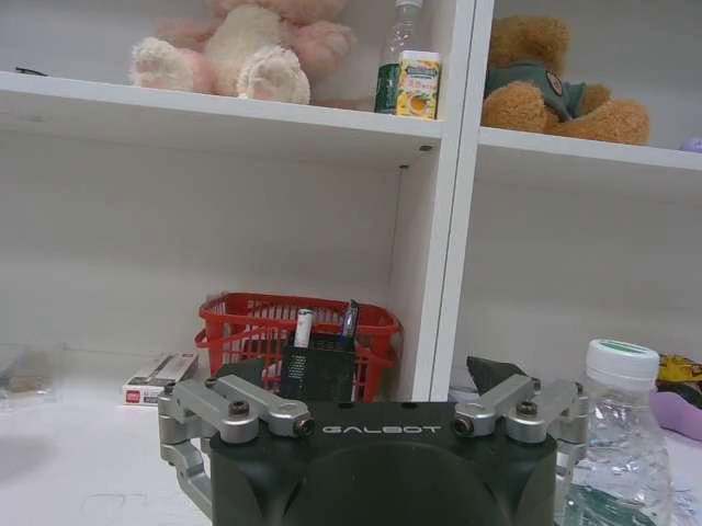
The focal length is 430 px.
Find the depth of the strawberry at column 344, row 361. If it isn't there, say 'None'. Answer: None
white cap visible? Write 1 for yes and 0 for no. Answer: 1
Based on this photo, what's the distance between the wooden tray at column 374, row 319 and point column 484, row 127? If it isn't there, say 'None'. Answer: None
